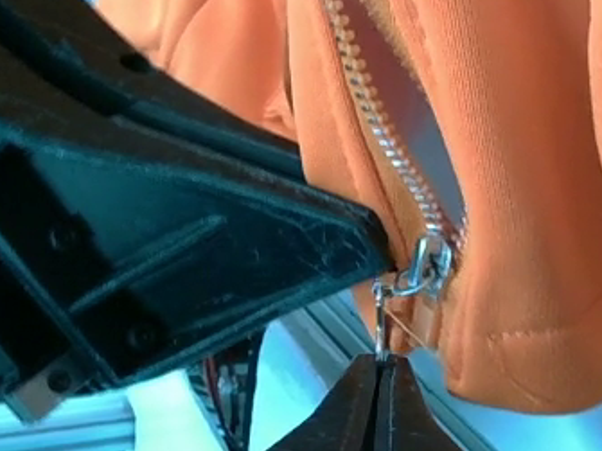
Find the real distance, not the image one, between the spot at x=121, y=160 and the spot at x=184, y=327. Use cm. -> 4.6
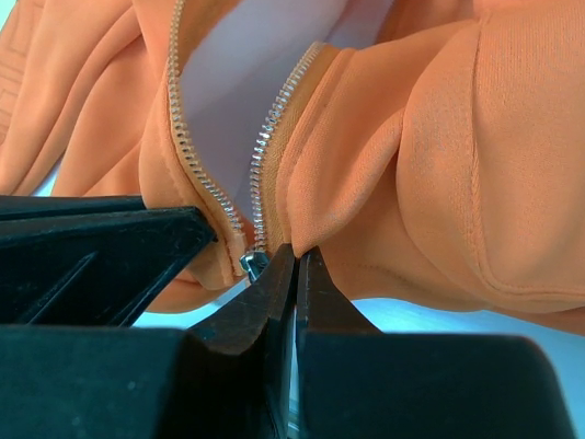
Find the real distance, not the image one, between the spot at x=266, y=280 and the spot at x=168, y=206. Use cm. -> 5.8
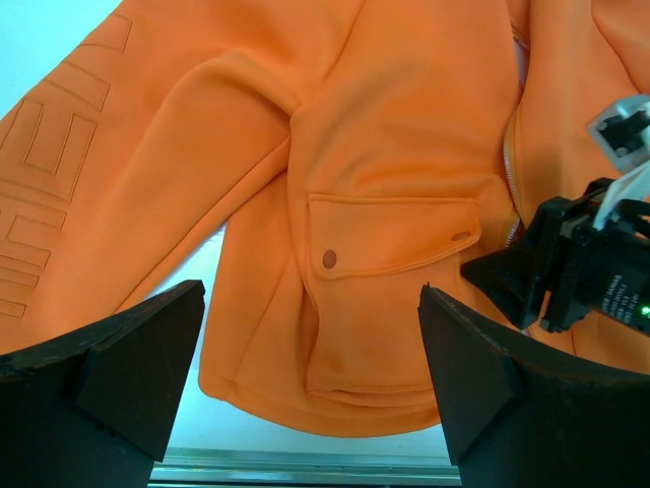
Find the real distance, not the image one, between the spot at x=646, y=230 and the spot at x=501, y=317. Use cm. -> 14.7
